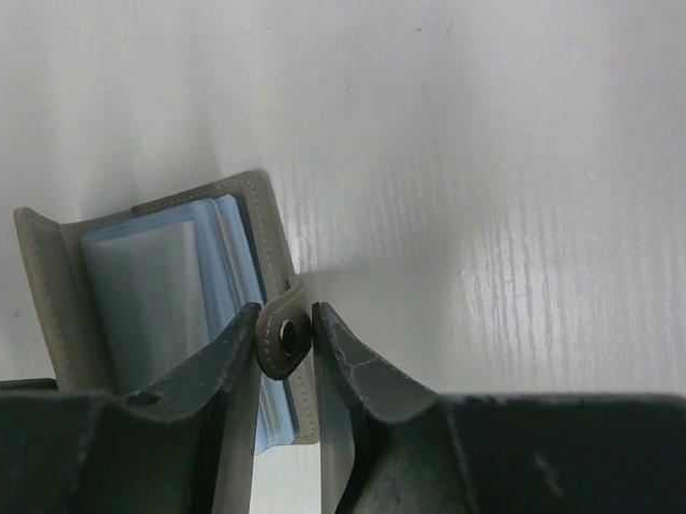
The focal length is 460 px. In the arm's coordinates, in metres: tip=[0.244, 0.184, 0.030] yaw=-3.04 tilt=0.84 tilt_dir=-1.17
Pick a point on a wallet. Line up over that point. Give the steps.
Wallet: pixel (53, 301)
Spot straight below the gripper: (285, 310)
Offset right in the picture ~ -0.081 m
Offset up in the picture ~ 0.001 m
Picture right, in the arm's axes = (cos(yaw), sin(yaw)) = (cos(-3.04), sin(-3.04)) = (-0.995, -0.101)
Picture up, in the arm's axes = (-sin(yaw), cos(yaw)) = (0.101, -0.995)
Move = offset right * picture right + offset up * picture up = -0.081 * (-0.995, -0.101) + 0.001 * (0.101, -0.995) = (0.081, 0.007) m
Goal = tip + move = (0.244, 0.184) + (0.081, 0.007) = (0.325, 0.191) m
Length of the move = sqrt(0.081**2 + 0.007**2) = 0.081 m
Lined up to begin with (within 0.02 m)? 0.081 >= 0.02, so no
